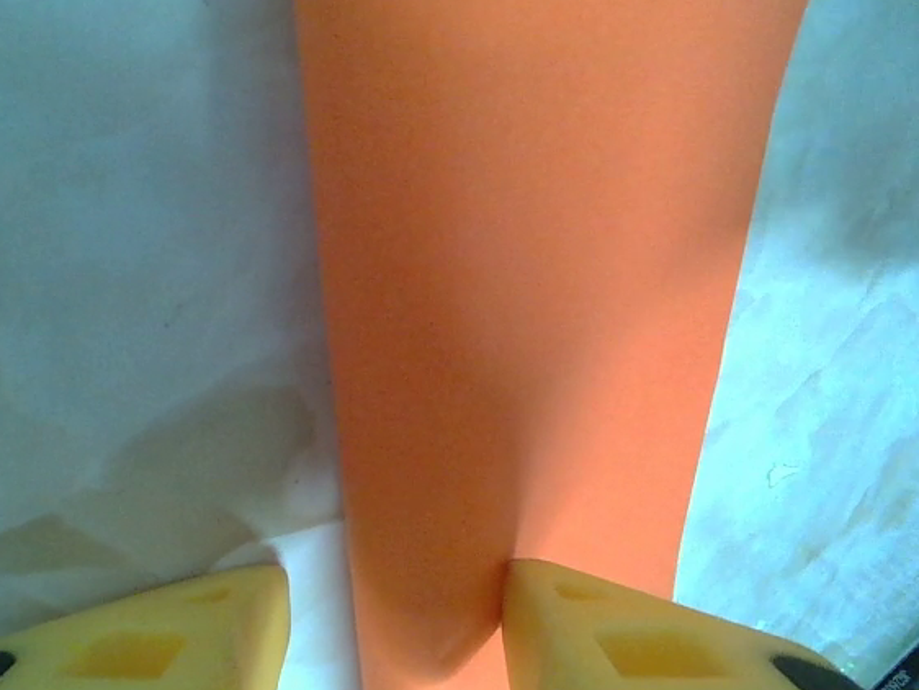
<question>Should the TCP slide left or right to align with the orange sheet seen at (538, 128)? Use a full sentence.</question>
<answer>Compared with the jaws, the orange sheet seen at (538, 128) is off to the right.</answer>
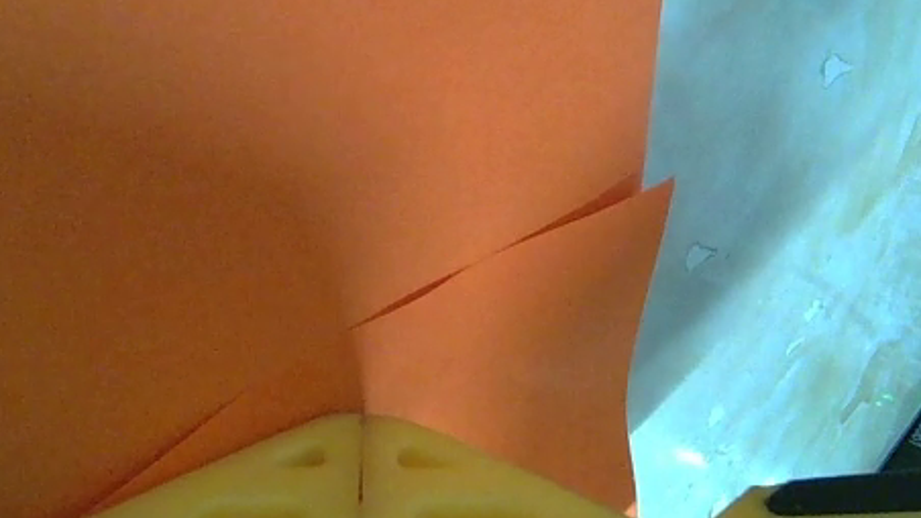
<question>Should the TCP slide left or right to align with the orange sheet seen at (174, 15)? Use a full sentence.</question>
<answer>Compared with the jaws, the orange sheet seen at (174, 15) is off to the left.</answer>
